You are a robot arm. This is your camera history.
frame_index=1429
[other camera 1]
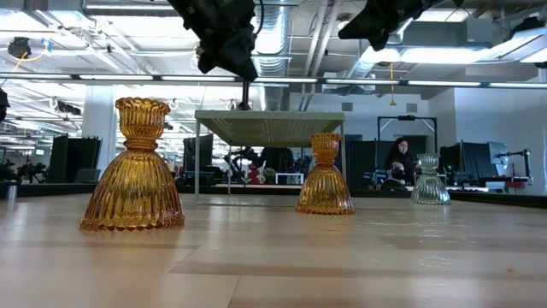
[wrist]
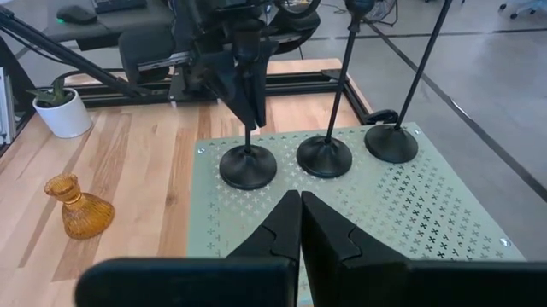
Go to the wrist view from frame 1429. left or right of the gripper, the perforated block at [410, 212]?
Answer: Right
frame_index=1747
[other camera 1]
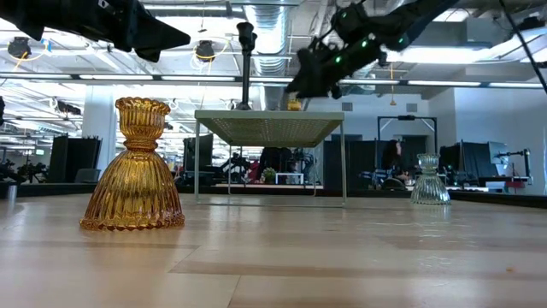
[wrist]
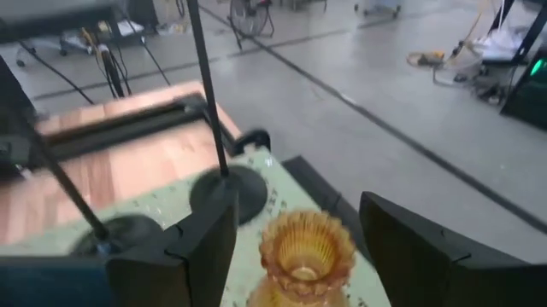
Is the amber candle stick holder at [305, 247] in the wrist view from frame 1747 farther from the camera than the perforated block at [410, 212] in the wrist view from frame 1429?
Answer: No
